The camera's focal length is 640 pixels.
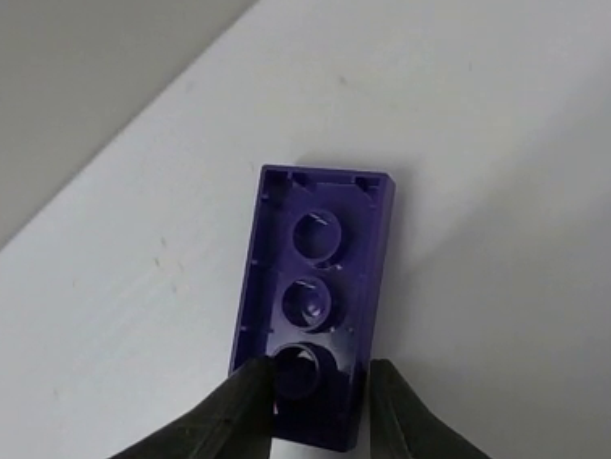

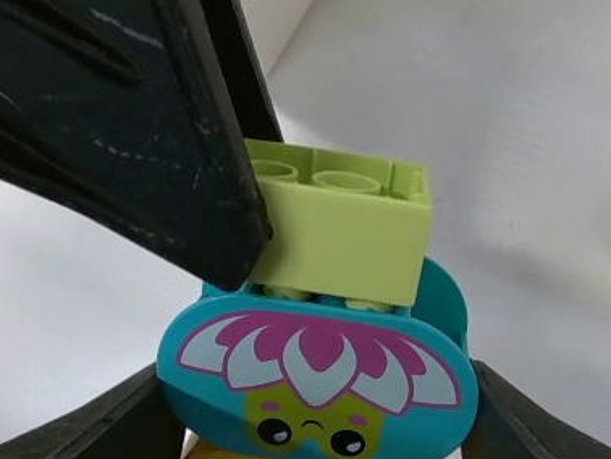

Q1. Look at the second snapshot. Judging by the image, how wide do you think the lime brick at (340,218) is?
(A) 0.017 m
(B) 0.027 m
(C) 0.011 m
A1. B

